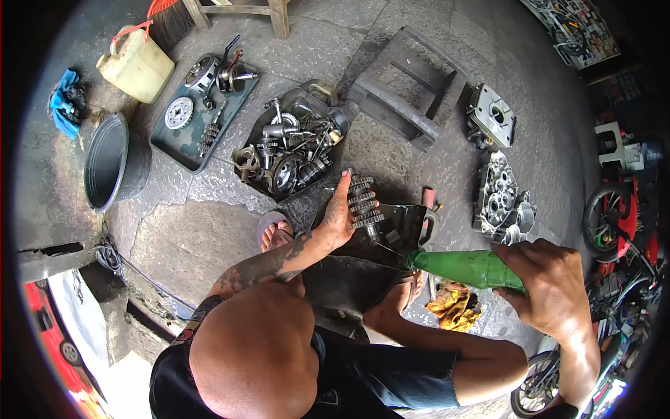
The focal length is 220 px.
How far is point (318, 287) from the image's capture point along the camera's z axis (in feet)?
1.91

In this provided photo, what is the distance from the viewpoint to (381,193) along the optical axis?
593 mm

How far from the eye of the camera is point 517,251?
0.558 ft

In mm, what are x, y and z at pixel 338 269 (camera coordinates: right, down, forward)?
(-18, 169, 580)

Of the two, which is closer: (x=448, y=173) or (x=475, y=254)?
(x=475, y=254)

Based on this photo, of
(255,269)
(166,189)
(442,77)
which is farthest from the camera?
(442,77)

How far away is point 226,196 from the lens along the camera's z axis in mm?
526

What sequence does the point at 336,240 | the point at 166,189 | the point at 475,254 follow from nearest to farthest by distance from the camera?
the point at 475,254, the point at 336,240, the point at 166,189

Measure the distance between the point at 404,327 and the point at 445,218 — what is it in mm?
354

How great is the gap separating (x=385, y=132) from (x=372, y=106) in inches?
3.50

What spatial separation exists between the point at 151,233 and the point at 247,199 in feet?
1.29

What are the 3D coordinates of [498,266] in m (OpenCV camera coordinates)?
(0.170, 0.065, 0.189)

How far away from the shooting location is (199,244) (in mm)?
526

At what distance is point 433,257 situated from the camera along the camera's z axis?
0.29 metres

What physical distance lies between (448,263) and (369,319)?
0.37 meters

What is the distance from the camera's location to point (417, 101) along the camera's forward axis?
23.77 inches

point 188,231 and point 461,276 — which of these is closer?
point 461,276

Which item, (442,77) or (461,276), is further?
(442,77)

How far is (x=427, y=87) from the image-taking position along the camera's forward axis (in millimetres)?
594

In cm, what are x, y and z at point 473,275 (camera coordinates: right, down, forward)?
(15.0, 7.9, 21.2)

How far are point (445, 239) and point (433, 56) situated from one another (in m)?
0.67

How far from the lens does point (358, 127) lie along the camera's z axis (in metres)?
0.58

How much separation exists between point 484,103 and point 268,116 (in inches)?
25.36
